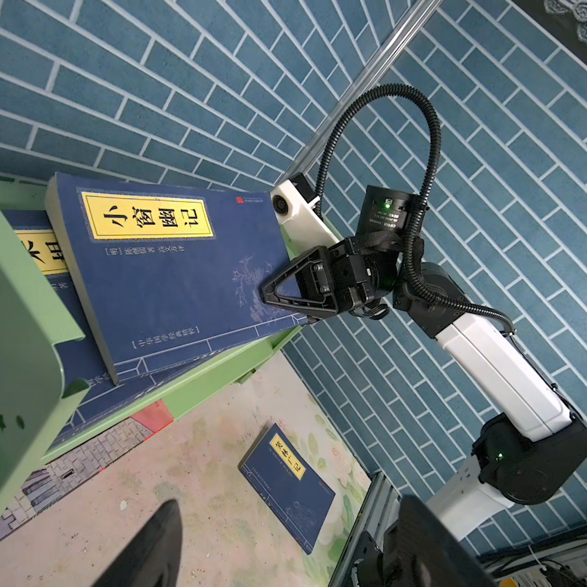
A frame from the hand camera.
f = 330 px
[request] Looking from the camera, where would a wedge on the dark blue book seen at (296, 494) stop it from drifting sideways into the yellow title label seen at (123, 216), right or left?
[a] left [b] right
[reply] a
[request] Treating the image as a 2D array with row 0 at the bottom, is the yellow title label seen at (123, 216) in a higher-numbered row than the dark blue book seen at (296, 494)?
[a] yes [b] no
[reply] a
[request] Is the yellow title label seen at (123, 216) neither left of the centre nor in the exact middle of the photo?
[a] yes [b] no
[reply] b
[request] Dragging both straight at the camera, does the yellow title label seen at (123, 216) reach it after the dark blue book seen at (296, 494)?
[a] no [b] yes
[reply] a
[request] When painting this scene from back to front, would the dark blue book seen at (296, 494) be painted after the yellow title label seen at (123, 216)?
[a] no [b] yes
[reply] a
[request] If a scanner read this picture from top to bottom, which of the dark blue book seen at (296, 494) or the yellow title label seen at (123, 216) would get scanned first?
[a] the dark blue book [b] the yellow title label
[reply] b
